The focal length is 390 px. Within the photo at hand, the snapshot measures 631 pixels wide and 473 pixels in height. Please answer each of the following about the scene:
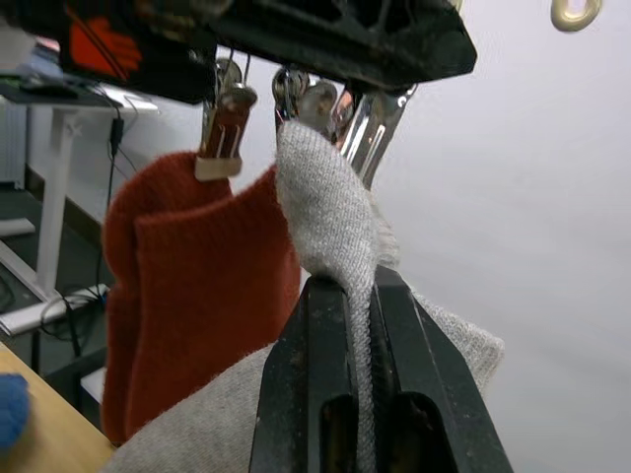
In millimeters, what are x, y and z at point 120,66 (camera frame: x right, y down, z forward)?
(-40, -34, 78)

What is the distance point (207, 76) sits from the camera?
84 mm

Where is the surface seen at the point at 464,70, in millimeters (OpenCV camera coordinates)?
(37, -41, 97)

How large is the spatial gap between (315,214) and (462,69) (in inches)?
2.11

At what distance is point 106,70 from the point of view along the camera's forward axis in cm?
7.8

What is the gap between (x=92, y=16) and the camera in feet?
0.239

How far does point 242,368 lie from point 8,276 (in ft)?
4.336

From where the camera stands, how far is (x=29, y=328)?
974mm

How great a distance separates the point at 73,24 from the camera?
0.074 meters

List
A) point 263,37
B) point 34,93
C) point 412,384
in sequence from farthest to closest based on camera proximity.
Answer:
point 34,93, point 263,37, point 412,384

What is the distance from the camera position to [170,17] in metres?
0.074

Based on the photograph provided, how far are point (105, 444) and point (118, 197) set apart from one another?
0.474 feet

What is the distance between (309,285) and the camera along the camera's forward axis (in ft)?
0.252

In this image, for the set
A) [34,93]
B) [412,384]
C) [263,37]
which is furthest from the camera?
[34,93]

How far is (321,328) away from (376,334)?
0.43 inches

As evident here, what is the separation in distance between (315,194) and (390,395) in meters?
0.043

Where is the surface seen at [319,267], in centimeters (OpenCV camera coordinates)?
(0.1, 0.7, 7.9)

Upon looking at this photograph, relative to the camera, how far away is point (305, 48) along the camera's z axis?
0.086 meters

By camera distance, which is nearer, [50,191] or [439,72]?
[439,72]

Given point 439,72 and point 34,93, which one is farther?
point 34,93

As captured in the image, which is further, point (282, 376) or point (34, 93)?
point (34, 93)

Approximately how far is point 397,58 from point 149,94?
56 millimetres

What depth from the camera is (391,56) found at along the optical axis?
0.288 feet
